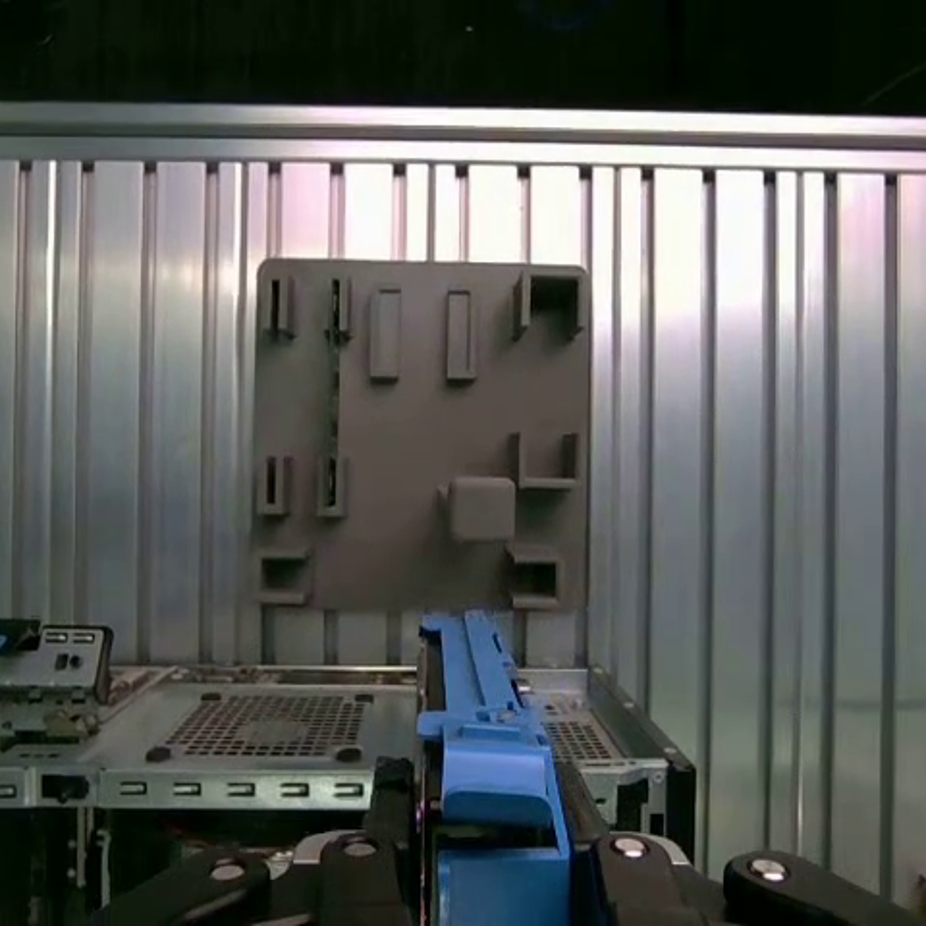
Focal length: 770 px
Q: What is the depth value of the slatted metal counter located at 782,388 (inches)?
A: I'd say 19.2 in.
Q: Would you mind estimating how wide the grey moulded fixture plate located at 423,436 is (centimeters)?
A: Best guess: 20.2 cm.
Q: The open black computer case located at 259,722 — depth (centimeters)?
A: Roughly 36.6 cm.
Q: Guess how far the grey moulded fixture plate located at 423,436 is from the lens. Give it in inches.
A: Roughly 18.6 in from the viewpoint.
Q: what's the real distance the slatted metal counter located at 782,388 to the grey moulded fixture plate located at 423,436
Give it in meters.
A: Roughly 0.233 m in a straight line.
